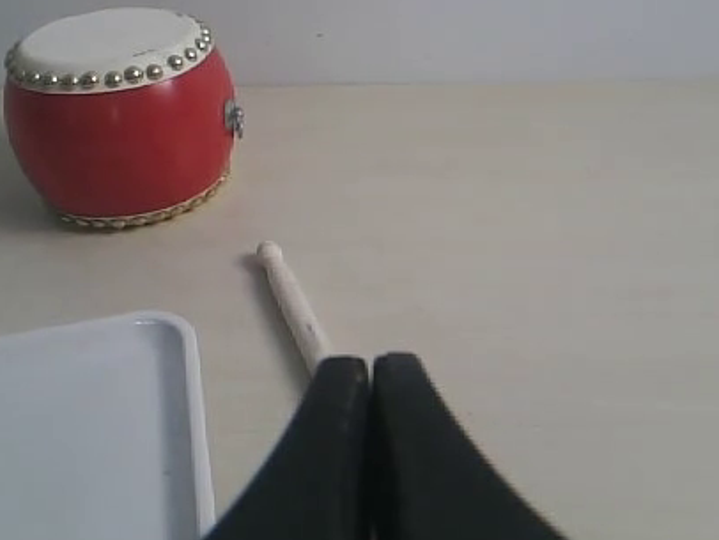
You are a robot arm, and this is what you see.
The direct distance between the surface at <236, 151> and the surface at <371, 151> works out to 10 centimeters.
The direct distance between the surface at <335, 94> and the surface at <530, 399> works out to 37 centimeters.
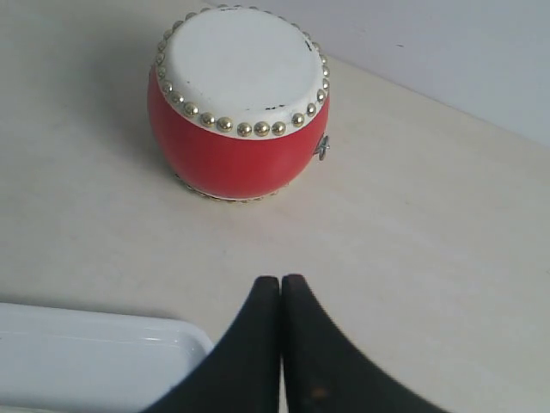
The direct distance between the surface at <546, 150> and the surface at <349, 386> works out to 47 centimeters.
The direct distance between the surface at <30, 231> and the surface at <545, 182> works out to 46 centimeters.
